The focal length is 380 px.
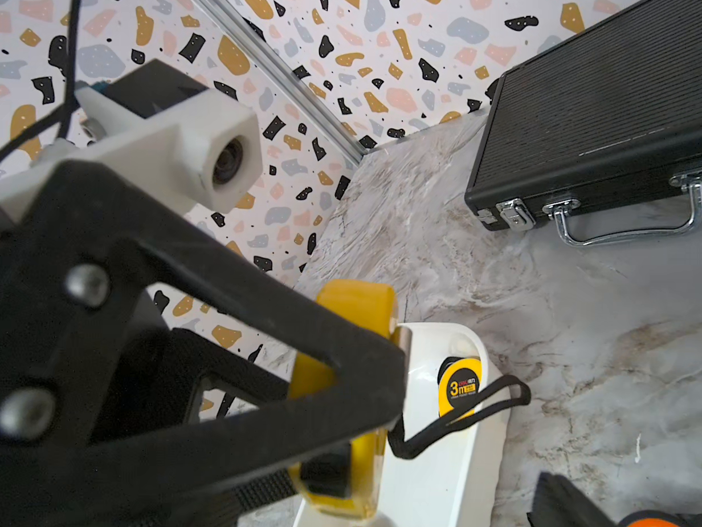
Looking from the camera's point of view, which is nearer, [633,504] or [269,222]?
[633,504]

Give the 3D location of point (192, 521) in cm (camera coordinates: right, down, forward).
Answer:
(-3.1, 4.9, 7.9)

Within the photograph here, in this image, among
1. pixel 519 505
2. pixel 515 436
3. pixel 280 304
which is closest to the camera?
pixel 280 304

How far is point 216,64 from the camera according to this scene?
758mm

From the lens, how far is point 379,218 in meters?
0.666

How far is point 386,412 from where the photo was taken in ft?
0.257

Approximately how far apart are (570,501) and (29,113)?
79.5 centimetres

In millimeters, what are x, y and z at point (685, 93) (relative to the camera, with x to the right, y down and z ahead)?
(259, -122, 276)

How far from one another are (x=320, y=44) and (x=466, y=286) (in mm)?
514

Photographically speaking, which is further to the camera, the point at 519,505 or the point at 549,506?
the point at 519,505

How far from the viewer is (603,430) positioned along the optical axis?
0.257m

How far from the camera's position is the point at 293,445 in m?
0.071

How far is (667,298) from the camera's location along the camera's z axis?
10.60 inches

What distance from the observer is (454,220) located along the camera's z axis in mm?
509

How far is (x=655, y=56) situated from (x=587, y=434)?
304mm

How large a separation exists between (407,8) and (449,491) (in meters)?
0.587

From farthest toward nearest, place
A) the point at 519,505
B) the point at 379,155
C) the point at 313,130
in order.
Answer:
the point at 313,130 → the point at 379,155 → the point at 519,505

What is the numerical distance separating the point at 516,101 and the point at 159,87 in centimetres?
40.8

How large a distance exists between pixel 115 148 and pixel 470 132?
21.97 inches

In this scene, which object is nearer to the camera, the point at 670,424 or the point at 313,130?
the point at 670,424

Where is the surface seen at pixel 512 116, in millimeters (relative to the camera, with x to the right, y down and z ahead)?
(185, -155, 425)

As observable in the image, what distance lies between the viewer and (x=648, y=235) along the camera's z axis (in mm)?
304

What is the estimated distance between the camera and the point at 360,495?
0.090m
